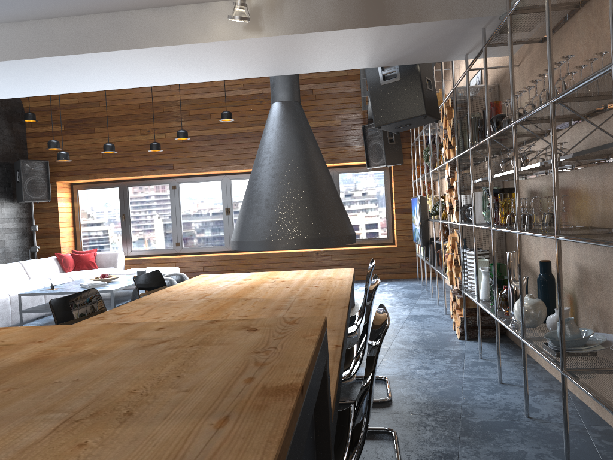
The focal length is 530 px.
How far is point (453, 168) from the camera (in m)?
4.605
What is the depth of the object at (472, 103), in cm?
451.7
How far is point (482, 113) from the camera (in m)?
4.568
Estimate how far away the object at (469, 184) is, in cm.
453.0
